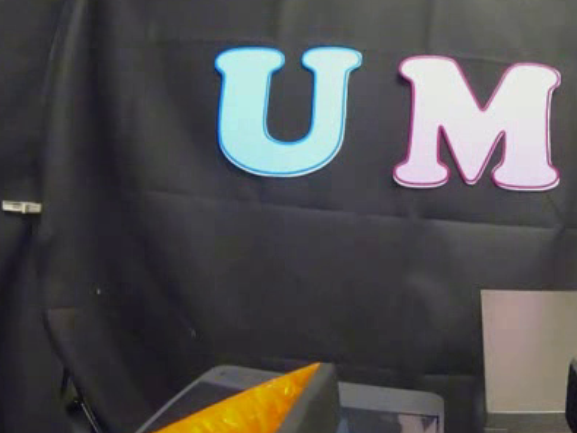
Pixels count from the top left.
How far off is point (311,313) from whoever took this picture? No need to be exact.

about 100 centimeters

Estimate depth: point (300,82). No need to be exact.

about 98 centimeters

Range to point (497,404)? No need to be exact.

about 26 centimeters

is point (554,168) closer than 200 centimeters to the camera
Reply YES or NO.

YES

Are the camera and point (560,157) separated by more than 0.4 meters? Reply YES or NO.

YES

